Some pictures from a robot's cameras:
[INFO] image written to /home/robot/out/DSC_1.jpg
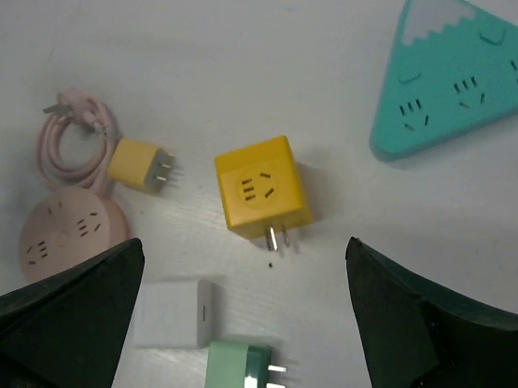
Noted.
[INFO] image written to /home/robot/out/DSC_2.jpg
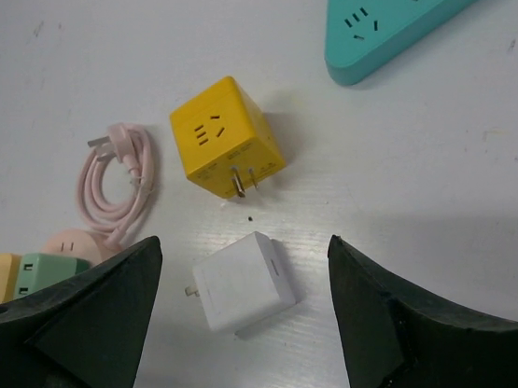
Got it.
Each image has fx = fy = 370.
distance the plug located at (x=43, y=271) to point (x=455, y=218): 0.294m
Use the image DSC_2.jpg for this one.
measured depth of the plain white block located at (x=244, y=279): 0.244m
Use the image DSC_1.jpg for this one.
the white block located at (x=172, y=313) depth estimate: 0.288m
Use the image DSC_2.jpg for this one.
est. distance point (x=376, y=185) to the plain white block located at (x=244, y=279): 0.112m
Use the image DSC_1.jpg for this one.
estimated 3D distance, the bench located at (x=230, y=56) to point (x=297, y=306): 0.251m
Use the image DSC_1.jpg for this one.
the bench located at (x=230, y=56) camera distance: 0.375m
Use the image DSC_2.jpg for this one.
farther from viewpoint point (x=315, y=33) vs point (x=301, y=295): Point (x=315, y=33)
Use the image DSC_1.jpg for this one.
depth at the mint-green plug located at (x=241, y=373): 0.265m
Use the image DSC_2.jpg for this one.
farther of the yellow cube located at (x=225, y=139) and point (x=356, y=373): The yellow cube located at (x=225, y=139)
